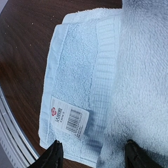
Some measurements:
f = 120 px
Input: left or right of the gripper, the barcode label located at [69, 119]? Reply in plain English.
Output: Left, I think.
